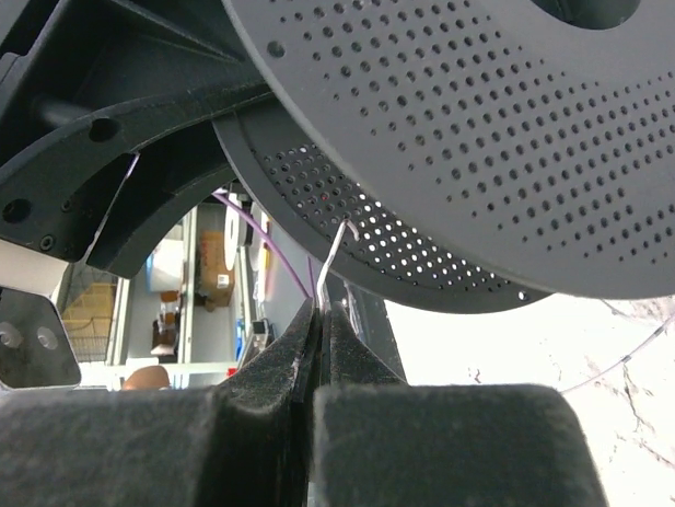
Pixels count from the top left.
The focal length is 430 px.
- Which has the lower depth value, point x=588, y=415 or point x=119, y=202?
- point x=119, y=202
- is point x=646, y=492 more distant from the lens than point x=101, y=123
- yes
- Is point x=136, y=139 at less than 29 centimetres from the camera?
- yes
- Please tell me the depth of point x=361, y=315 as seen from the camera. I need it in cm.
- 48.8 centimetres
